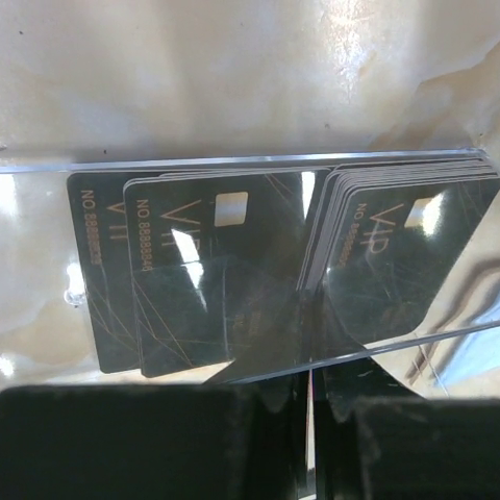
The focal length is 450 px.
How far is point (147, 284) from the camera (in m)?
0.133
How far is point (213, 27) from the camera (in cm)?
9.3
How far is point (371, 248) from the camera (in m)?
0.148
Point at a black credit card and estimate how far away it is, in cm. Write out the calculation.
Pixel: (218, 228)
Endpoints: (134, 280), (298, 268)
Size in the image = sqrt((298 - 134)**2 + (280 - 268)**2) = 164 px
Real size ~ 4.9 cm
Depth = focal length * real size / size in the image = 450 * 4.9 / 164 = 13.4 cm
